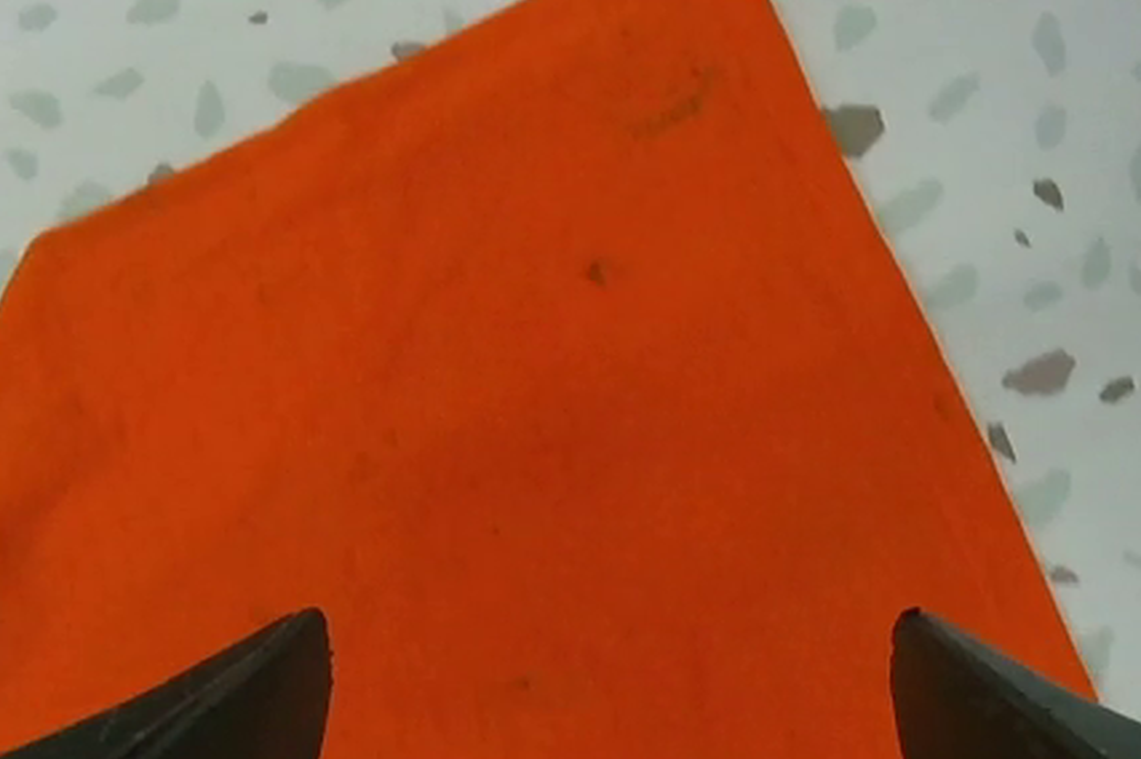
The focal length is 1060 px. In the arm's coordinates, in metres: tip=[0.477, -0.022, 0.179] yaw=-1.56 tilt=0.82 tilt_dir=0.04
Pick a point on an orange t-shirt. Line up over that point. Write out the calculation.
Orange t-shirt: pixel (527, 362)
Where the gripper would land: (631, 538)
Gap right in the image ≈ -0.029 m
Gap up in the image ≈ 0.051 m
Image right, in the arm's axes = (cos(yaw), sin(yaw)) = (cos(-1.56), sin(-1.56)) = (0.011, -1.000)
Image up, in the arm's axes = (-sin(yaw), cos(yaw)) = (1.000, 0.011)
Move = gap right × image right + gap up × image up = -0.029 × (0.011, -1.000) + 0.051 × (1.000, 0.011) = (0.051, 0.030) m
Target = tip + move = (0.477, -0.022) + (0.051, 0.030) = (0.528, 0.008) m
Distance to move = √(0.051² + 0.030²) = 0.059 m
Already lined up (within 0.02 m)? 0.059 ≥ 0.02, so no
